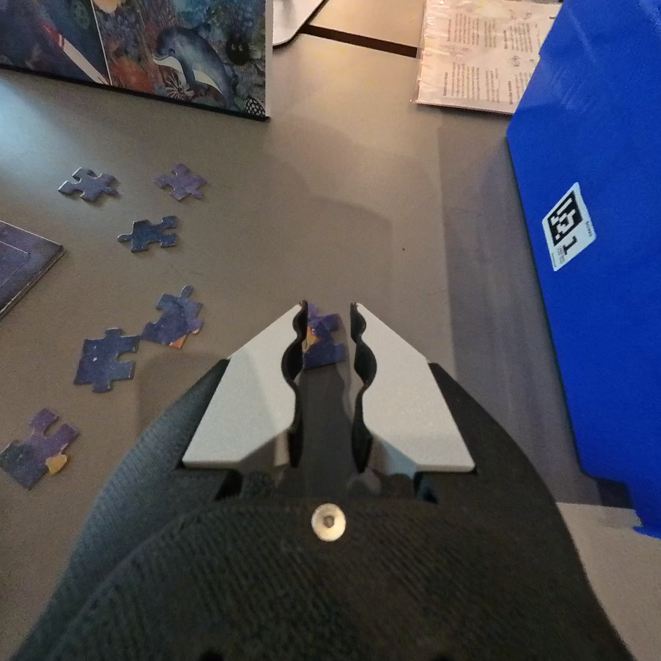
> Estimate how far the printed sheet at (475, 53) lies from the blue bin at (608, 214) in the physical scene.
0.272m
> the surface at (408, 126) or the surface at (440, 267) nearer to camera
the surface at (440, 267)
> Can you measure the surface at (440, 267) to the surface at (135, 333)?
0.199m
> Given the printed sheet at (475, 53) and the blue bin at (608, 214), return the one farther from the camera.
the printed sheet
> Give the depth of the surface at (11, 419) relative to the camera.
0.149m
